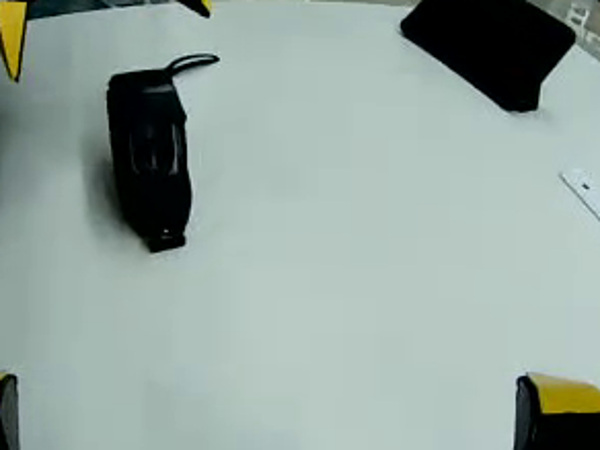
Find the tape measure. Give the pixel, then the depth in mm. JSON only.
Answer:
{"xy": [148, 155], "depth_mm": 234}

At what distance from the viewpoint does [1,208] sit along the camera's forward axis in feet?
0.834

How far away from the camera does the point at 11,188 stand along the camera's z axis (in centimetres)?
26.9

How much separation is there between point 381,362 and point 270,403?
0.069 meters

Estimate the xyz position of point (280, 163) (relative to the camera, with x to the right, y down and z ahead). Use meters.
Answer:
(-0.015, -0.049, 0.343)

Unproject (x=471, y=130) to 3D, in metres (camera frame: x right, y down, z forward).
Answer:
(0.188, -0.098, 0.441)

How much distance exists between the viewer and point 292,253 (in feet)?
0.930

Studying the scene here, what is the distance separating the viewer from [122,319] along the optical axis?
0.226 m

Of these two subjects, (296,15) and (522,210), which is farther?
(296,15)

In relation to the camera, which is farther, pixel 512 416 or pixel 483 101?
pixel 483 101

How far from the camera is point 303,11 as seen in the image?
23.36 inches

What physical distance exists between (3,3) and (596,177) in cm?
59.7

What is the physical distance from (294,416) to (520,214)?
27.0 cm

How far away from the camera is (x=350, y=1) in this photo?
2.850 metres

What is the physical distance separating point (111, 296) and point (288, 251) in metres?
0.115

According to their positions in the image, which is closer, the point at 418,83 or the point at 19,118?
the point at 19,118

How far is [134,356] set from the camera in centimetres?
21.4

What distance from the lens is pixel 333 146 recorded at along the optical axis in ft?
1.219
